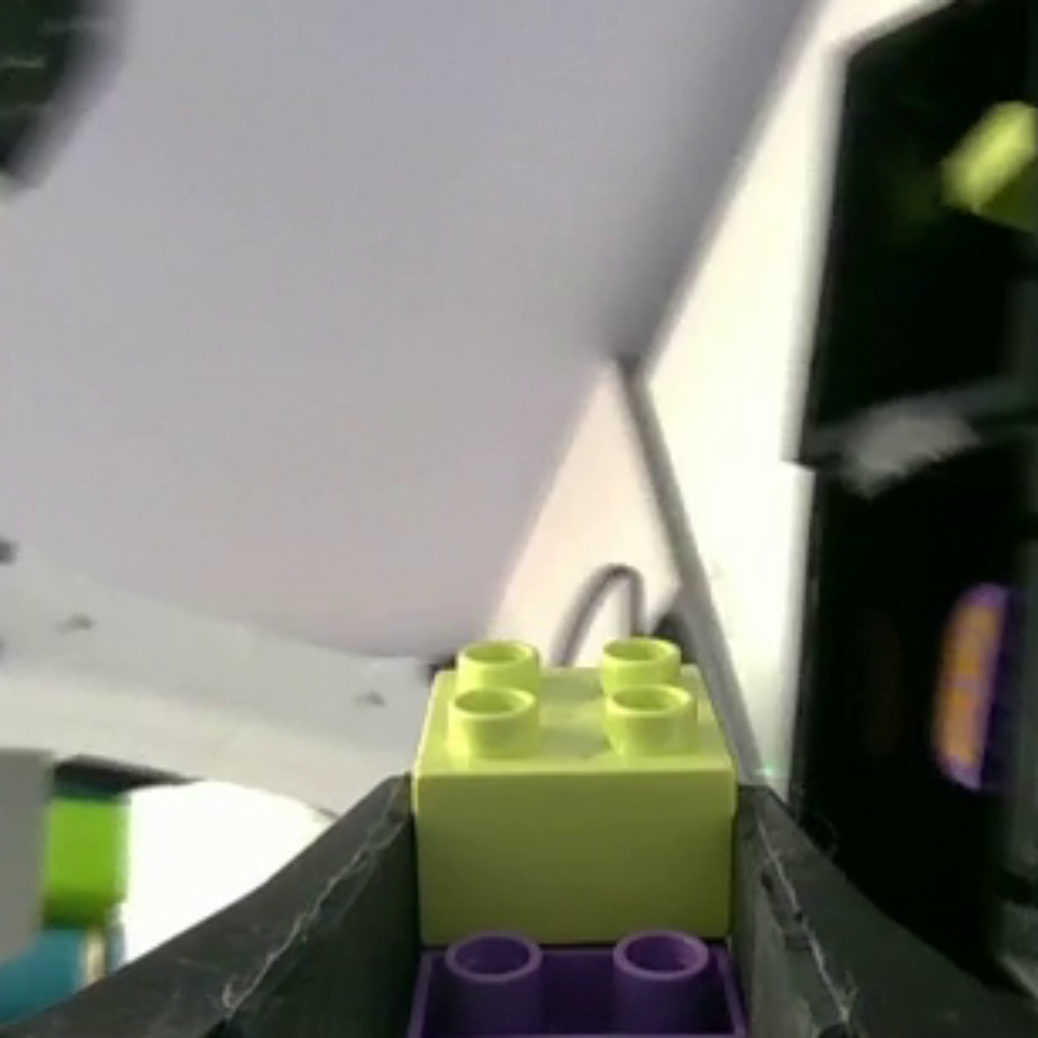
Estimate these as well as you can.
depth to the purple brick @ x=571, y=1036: 12 cm
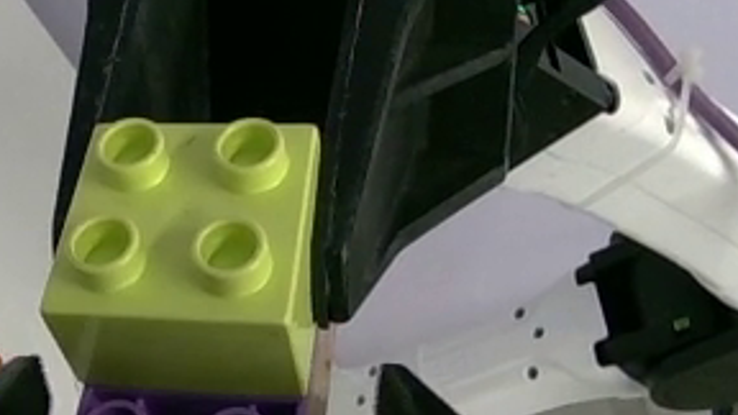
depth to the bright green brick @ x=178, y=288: 12 cm
